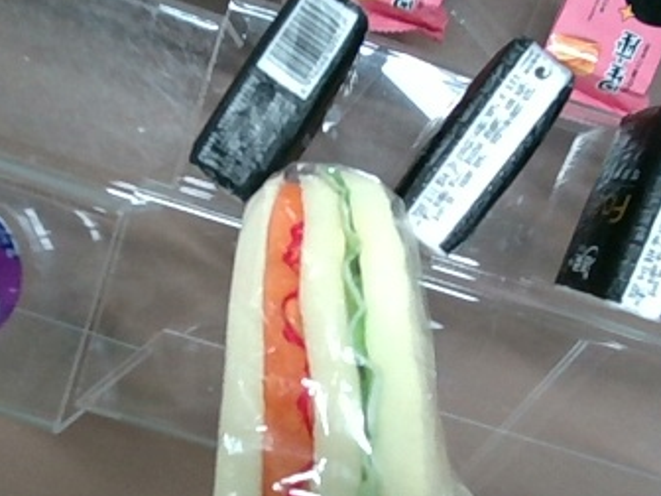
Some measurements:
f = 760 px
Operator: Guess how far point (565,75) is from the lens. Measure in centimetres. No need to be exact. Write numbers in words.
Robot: twenty-five centimetres
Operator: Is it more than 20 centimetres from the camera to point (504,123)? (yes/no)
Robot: yes
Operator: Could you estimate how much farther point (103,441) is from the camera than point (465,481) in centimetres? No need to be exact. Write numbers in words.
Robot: thirteen centimetres
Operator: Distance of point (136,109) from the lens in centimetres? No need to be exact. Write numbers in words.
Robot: thirty-nine centimetres
